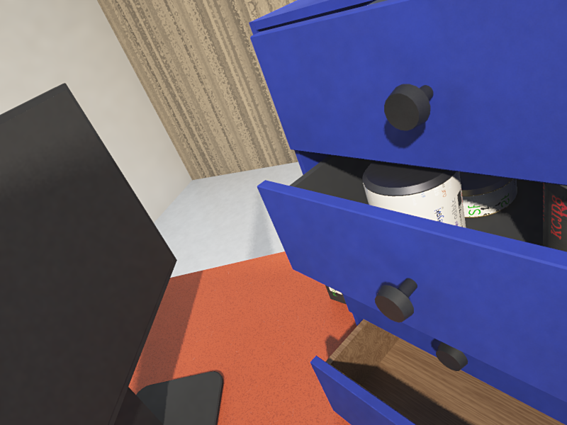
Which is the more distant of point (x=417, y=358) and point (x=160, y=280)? point (x=160, y=280)
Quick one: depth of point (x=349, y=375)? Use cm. 52.4cm
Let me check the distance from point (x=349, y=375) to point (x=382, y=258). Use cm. 30.2cm
